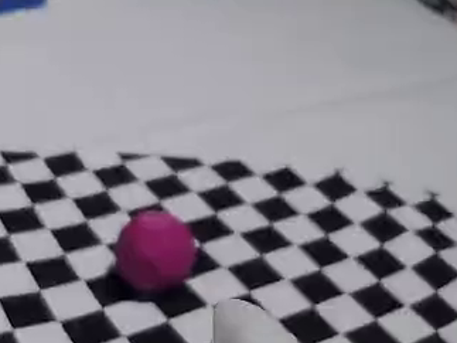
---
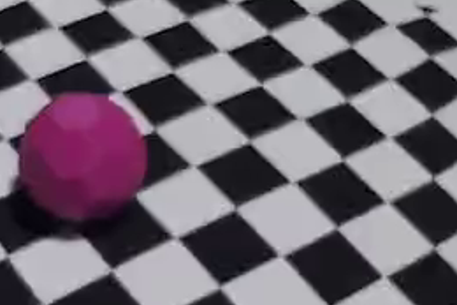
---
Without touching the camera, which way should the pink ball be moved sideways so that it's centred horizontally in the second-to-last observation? right
